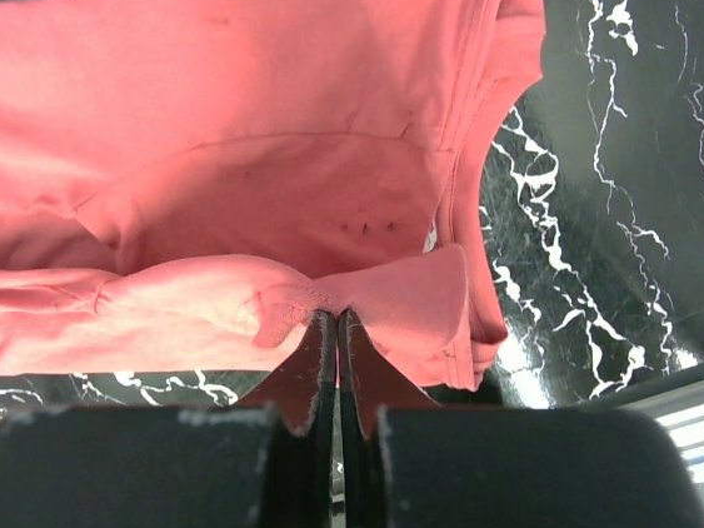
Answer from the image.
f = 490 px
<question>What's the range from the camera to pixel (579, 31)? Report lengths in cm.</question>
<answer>24.3 centimetres.</answer>
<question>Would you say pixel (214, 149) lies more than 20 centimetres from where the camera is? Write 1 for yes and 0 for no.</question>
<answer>1</answer>
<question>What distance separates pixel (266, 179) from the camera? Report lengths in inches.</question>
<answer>11.0 inches.</answer>
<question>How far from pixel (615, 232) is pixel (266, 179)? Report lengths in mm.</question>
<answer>213 millimetres.</answer>
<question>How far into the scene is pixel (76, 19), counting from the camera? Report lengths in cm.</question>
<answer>24.0 centimetres.</answer>
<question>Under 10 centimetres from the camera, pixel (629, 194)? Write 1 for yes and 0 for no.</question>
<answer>0</answer>
